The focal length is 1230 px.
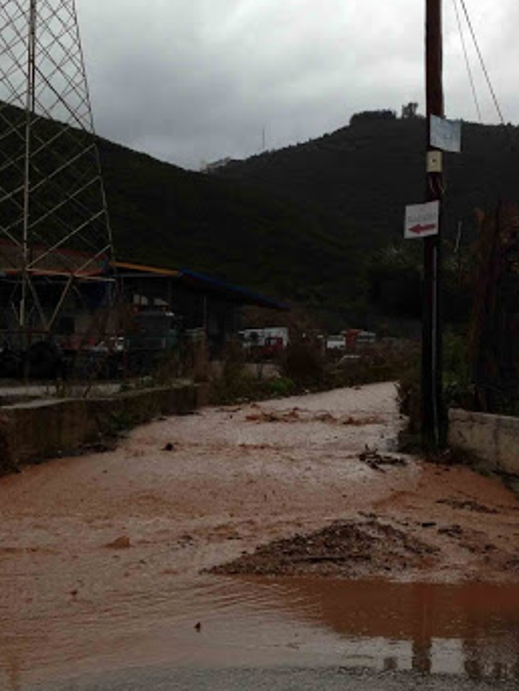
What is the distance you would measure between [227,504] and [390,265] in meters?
55.1

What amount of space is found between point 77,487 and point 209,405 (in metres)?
10.1

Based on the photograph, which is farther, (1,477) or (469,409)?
(469,409)

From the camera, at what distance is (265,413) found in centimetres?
1835

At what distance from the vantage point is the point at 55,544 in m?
7.93

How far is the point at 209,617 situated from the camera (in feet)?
20.4

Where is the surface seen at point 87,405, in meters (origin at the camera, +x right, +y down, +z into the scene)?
(-1.87, 0.65, 13.40)

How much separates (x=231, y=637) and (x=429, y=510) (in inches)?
151

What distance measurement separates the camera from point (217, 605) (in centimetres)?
648

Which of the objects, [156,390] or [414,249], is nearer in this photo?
[156,390]

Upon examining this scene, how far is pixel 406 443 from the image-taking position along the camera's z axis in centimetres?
1301

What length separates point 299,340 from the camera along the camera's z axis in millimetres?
28641

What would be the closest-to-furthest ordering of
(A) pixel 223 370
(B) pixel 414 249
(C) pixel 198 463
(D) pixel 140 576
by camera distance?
1. (D) pixel 140 576
2. (C) pixel 198 463
3. (A) pixel 223 370
4. (B) pixel 414 249

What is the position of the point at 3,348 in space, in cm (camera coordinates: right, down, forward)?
(-670, 9, 3225)

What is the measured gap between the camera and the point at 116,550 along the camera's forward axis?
25.5 ft

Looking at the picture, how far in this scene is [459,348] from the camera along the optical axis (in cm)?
1683

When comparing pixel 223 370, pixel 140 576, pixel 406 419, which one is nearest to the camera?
pixel 140 576

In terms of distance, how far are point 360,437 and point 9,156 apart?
26787 millimetres

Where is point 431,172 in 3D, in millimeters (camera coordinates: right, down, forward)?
(1796, -1802, 12892)

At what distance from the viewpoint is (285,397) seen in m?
24.2

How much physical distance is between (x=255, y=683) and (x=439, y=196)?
865cm

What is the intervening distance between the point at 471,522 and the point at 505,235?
12.6 feet

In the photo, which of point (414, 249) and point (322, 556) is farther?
point (414, 249)
